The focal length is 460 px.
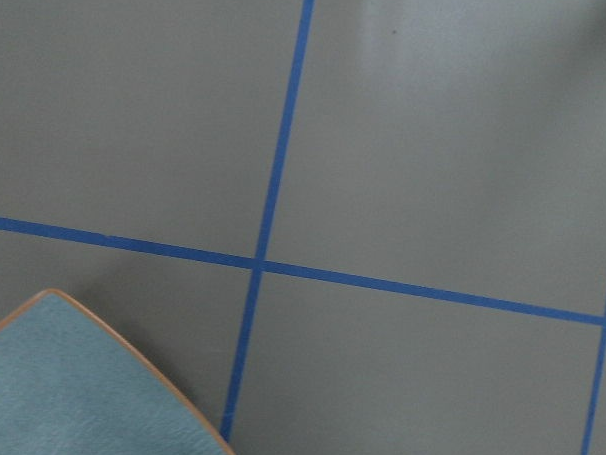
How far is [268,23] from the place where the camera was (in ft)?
1.397

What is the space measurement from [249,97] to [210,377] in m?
0.254

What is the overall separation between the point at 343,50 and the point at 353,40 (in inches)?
0.59

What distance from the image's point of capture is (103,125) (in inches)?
15.28

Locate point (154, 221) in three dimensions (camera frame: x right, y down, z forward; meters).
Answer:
(-0.127, -0.005, 0.400)

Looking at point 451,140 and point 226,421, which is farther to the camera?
point 451,140

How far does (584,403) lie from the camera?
0.532m

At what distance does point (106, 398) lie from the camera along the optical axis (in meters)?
0.349

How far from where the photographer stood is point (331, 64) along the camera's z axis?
442mm

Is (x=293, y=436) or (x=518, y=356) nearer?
(x=293, y=436)

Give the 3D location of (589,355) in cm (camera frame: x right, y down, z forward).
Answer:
(33.2, 14.8, 53.3)

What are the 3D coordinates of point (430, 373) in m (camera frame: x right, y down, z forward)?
(0.131, 0.150, 0.475)

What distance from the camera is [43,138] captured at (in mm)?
376

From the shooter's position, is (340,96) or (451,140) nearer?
(340,96)

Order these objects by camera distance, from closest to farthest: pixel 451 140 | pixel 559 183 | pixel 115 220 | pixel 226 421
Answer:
pixel 115 220
pixel 226 421
pixel 451 140
pixel 559 183

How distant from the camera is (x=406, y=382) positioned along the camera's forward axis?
46.7cm

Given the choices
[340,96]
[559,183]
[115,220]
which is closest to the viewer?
[115,220]

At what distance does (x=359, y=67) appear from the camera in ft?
1.476

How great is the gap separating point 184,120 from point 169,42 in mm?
68

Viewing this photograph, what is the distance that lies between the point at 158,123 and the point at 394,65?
0.234 meters

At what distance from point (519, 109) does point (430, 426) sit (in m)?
0.349

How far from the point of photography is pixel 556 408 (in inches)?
20.49
